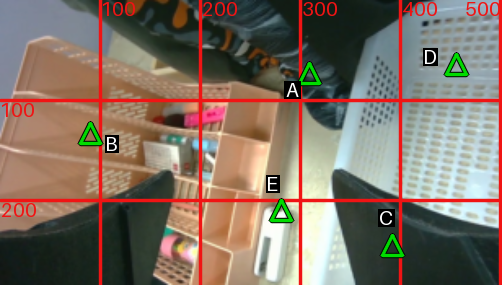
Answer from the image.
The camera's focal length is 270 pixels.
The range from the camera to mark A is 28.1 cm.
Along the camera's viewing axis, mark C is 8.2 cm out.
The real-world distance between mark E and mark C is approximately 35.1 cm.
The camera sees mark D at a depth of 30.9 cm.
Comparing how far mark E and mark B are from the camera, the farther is mark B.
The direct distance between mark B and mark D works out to 57.3 cm.
